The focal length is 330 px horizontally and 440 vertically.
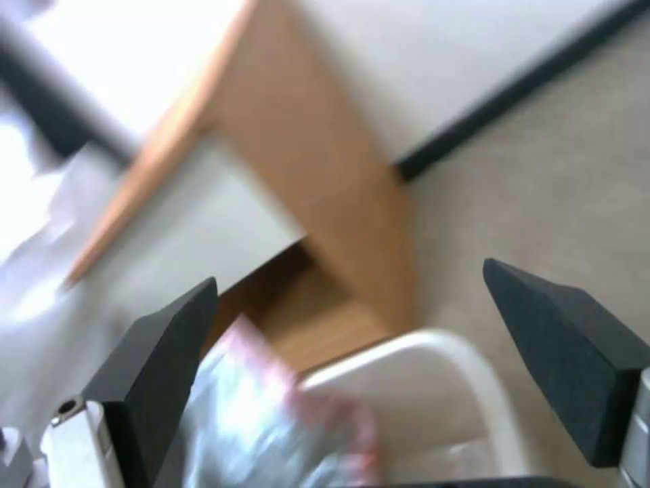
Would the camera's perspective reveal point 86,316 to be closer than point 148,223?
No

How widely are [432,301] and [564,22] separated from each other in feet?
1.39

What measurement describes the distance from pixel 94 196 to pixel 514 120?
2.822ft

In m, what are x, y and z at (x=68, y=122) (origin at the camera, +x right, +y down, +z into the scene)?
(-0.558, -0.201, 0.712)

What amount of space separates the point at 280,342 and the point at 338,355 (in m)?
0.17

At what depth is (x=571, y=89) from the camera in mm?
583

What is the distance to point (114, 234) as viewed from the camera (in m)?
0.41

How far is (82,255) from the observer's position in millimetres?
450

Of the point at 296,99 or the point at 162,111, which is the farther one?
the point at 162,111

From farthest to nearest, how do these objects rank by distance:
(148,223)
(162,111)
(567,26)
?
(162,111), (567,26), (148,223)

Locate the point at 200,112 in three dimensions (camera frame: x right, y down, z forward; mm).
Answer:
(-122, -98, 323)

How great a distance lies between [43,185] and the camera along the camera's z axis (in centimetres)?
61.8

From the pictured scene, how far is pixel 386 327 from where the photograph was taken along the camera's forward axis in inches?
20.10

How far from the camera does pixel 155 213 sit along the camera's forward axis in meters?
0.41

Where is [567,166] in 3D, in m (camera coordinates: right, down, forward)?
(0.395, -0.097, 0.532)

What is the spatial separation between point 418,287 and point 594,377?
0.56 metres

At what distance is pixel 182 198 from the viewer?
0.39 meters

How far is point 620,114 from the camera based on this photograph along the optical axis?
0.51 m

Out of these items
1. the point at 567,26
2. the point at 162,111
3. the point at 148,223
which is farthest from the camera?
the point at 162,111

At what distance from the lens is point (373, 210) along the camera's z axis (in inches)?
22.82

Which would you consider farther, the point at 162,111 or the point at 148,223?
the point at 162,111

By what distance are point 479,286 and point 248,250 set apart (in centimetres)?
37.8

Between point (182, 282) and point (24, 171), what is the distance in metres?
0.40
